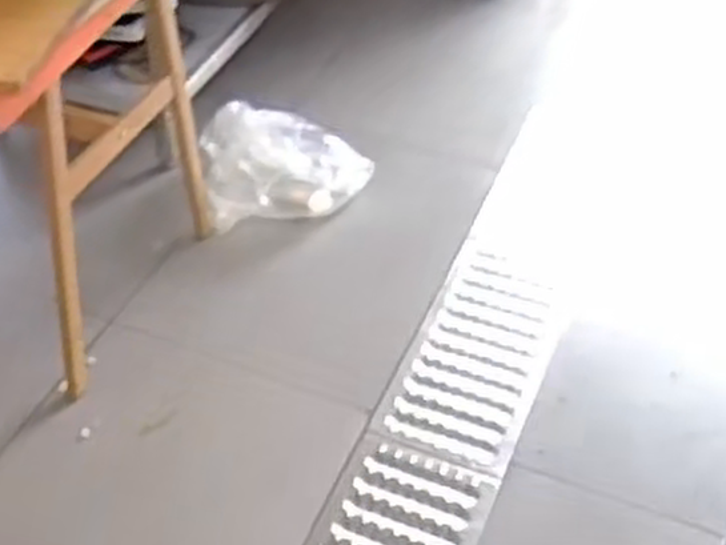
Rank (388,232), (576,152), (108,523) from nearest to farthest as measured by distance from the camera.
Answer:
1. (108,523)
2. (388,232)
3. (576,152)

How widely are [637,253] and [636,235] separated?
0.198ft

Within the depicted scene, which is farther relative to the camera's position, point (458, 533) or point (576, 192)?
point (576, 192)

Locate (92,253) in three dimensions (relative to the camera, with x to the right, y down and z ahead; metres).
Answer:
(-0.575, -0.039, 2.181)

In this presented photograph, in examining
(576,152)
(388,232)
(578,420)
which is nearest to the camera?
(578,420)

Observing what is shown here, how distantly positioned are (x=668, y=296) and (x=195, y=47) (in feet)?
4.02

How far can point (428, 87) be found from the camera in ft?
9.61

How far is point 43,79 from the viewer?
1.40 meters

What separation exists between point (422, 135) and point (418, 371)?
0.78 meters

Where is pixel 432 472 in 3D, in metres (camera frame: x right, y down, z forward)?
(0.114, 0.336, 1.803)

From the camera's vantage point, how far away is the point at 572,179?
8.044 feet

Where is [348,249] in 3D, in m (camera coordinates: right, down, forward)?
(-0.032, -0.048, 2.212)

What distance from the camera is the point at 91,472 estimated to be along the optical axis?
1.76 meters

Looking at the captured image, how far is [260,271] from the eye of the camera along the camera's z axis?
2144 millimetres

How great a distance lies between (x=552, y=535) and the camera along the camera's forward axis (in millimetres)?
1695

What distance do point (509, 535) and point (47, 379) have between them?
86.7 cm

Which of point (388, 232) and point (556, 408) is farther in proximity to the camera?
point (388, 232)

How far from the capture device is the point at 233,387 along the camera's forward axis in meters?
1.89

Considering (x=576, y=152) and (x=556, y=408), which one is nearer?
(x=556, y=408)

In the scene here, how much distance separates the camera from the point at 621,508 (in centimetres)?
173.3

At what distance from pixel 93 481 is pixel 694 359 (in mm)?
1127

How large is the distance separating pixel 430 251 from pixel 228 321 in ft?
1.56

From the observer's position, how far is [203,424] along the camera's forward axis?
1.83 meters
